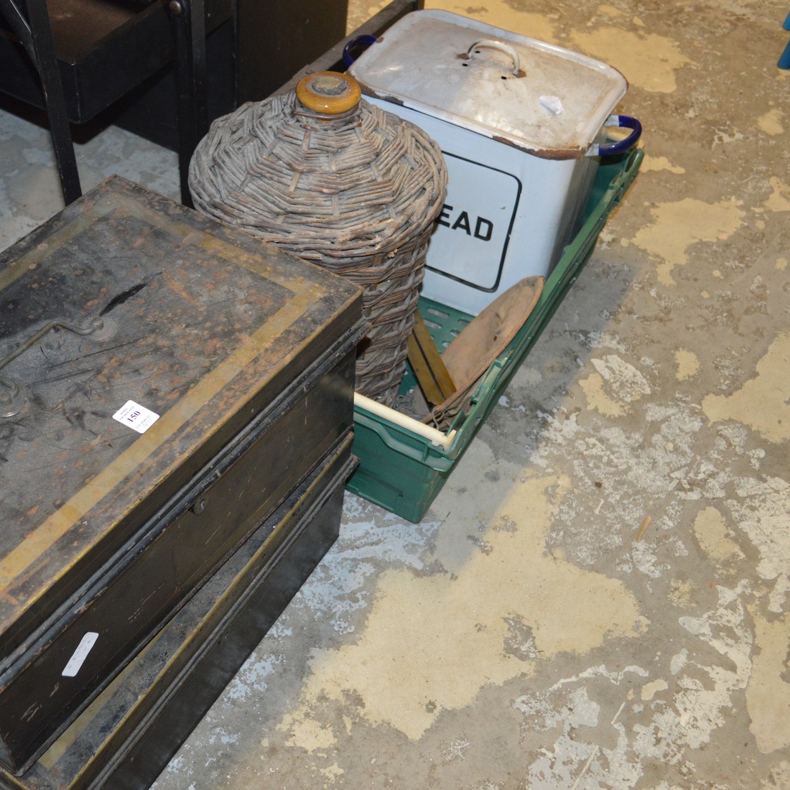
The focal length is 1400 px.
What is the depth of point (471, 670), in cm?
151.4
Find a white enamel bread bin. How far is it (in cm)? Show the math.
Position in the image: (497, 141)
Edges: (459, 16), (533, 274)
Apparent size = sqrt((533 - 459)^2 + (274 - 16)^2) = 268 px
Actual size ≈ 31.0 cm
Depth = focal length * actual size / apparent size = 1400 * 31.0 / 268 = 161.9 cm
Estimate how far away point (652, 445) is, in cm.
170.8
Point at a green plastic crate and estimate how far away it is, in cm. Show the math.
Position in the image: (415, 455)
Edges: (372, 501), (643, 152)
Apparent size = sqrt((643 - 372)^2 + (501 - 152)^2) = 442 px
Actual size ≈ 50.2 cm
Depth = focal length * actual size / apparent size = 1400 * 50.2 / 442 = 159.0 cm
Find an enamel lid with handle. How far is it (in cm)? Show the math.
Position in the image: (492, 82)
Edges: (364, 51), (609, 113)
Apparent size = sqrt((609 - 364)^2 + (113 - 51)^2) = 253 px
Actual size ≈ 28.9 cm
Depth = focal length * actual size / apparent size = 1400 * 28.9 / 253 = 159.9 cm
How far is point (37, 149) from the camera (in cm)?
206.6
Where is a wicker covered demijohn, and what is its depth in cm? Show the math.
Position in the image: (333, 200)
Edges: (262, 103), (411, 330)
Apparent size = sqrt((411 - 262)^2 + (330 - 103)^2) = 272 px
Actual size ≈ 27.7 cm
Depth = focal length * actual size / apparent size = 1400 * 27.7 / 272 = 142.6 cm
